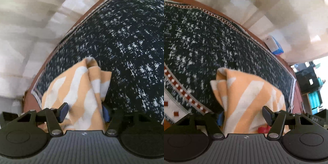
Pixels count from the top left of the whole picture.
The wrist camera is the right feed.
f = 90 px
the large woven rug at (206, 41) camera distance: 18.5cm
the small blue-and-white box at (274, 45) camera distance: 48.8cm
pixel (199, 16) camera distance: 18.4cm
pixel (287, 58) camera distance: 74.4cm
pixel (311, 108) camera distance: 151.5cm
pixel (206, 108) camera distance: 13.5cm
